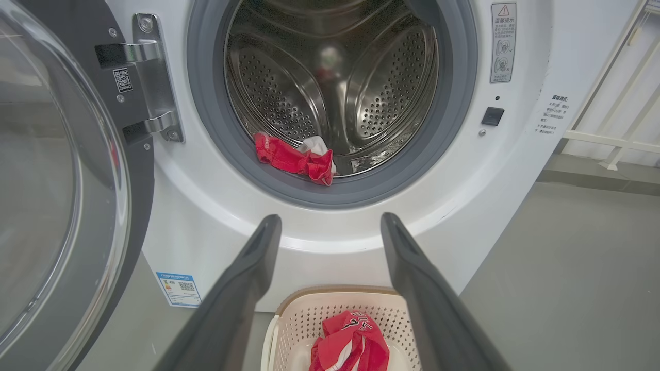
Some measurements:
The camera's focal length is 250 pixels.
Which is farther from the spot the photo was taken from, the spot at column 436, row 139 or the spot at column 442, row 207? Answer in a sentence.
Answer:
Looking at the spot at column 436, row 139 and the spot at column 442, row 207, the one further back is the spot at column 442, row 207.
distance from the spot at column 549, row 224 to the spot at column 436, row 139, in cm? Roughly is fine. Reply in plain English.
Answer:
Straight-line distance, the spot at column 549, row 224 to the spot at column 436, row 139: 91 cm.
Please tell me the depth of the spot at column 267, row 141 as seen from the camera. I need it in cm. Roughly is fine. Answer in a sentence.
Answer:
The spot at column 267, row 141 is at a depth of 39 cm.
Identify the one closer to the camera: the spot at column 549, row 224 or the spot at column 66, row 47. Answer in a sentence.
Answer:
Out of the spot at column 549, row 224 and the spot at column 66, row 47, closest to the camera is the spot at column 66, row 47.
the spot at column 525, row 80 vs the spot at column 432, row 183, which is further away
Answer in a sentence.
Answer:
Out of the spot at column 525, row 80 and the spot at column 432, row 183, the one further from the camera is the spot at column 432, row 183.
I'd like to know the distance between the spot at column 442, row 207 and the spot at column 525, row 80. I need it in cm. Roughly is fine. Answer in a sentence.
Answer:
Between the spot at column 442, row 207 and the spot at column 525, row 80, the distance is 19 cm.
